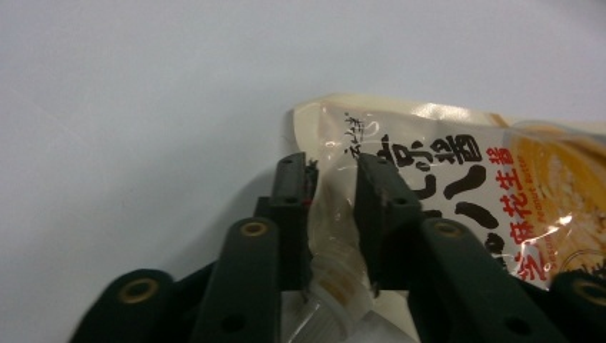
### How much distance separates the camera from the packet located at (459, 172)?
10 centimetres.

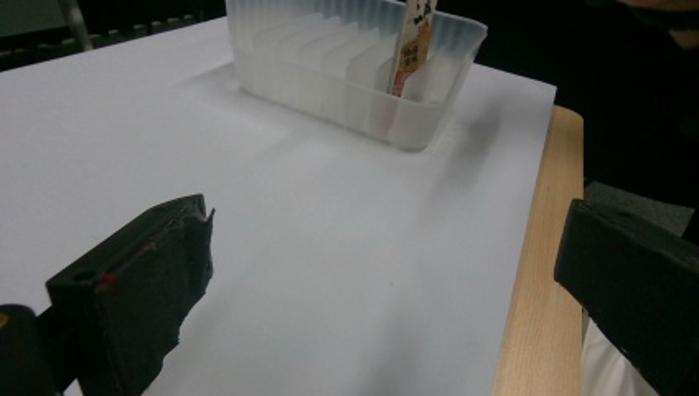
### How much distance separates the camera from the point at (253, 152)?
30 centimetres.

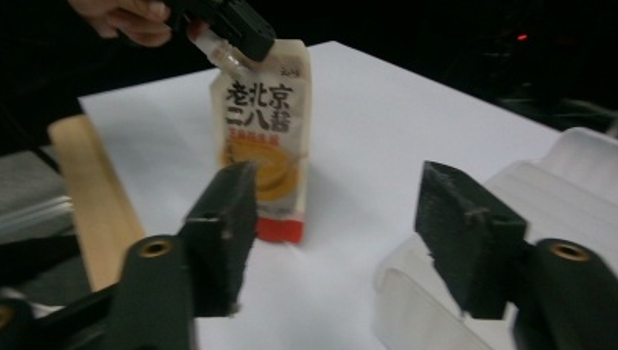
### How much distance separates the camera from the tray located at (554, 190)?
27 centimetres.

